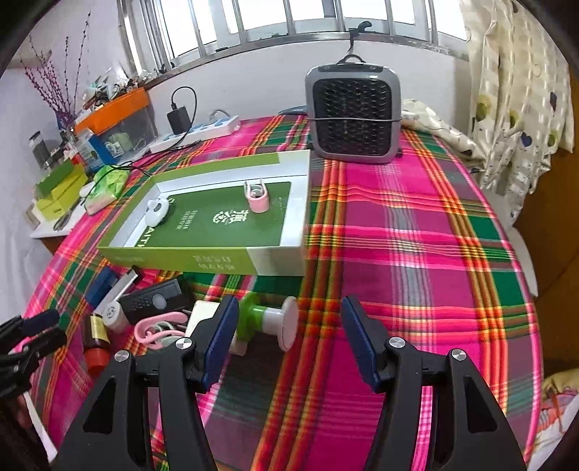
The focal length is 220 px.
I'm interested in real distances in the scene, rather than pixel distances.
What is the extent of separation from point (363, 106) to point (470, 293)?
0.219 metres

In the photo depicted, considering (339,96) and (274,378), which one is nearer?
(274,378)

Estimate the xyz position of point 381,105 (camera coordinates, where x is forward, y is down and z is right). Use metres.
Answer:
(0.200, -0.155, 0.105)

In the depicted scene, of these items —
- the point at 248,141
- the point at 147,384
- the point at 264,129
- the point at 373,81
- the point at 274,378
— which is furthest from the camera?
the point at 264,129

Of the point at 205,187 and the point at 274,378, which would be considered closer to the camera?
the point at 274,378

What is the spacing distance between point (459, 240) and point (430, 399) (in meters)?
0.144

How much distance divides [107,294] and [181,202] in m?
0.155

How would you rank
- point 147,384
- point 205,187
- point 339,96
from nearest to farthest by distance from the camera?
point 147,384, point 339,96, point 205,187

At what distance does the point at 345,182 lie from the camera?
9.47 inches

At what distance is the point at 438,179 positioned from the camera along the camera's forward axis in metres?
0.231

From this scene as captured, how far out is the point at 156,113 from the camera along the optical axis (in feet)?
1.973

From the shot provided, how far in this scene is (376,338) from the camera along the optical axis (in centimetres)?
7.8

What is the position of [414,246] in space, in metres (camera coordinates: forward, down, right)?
(0.170, 0.002, 0.109)

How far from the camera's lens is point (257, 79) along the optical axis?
0.514 metres

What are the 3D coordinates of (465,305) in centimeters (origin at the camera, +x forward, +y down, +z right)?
(12.4, 4.7, 13.5)

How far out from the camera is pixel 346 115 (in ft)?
0.734

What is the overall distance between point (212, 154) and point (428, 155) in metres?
0.362

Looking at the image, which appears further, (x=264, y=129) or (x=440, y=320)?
(x=264, y=129)

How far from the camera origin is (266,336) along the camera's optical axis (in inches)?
5.60

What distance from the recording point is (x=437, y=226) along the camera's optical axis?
180 mm

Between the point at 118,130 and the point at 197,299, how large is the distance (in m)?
0.687

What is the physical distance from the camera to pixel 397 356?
0.067 m
